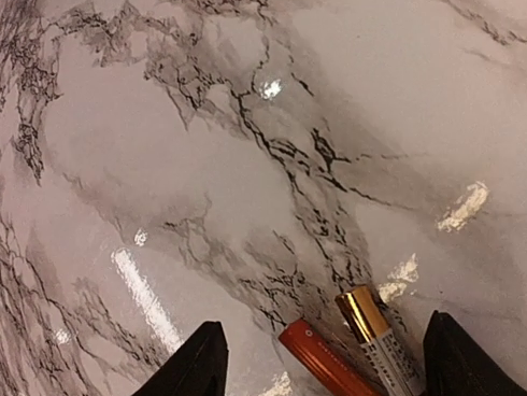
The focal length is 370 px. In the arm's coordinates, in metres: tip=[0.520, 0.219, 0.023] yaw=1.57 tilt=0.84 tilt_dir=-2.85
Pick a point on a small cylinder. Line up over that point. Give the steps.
Small cylinder: at (299, 337)
Going straight down, the gripper lands at: (338, 330)
Gap right in the image ≈ -0.010 m
Gap up in the image ≈ -0.001 m
Image right, in the arm's axes = (cos(yaw), sin(yaw)) = (cos(1.57), sin(1.57)) = (0.001, 1.000)
Image up, in the arm's axes = (-sin(yaw), cos(yaw)) = (-1.000, 0.001)
Move = gap right * image right + gap up * image up = -0.010 * (0.001, 1.000) + (-0.001) * (-1.000, 0.001) = (0.001, -0.010) m
Goal = tip + move = (0.520, 0.219) + (0.001, -0.010) = (0.521, 0.209) m
Length of the move = sqrt(0.001^2 + (-0.010)^2) = 0.010 m
Already lined up (within 0.02 m)? 0.010 < 0.02, so yes
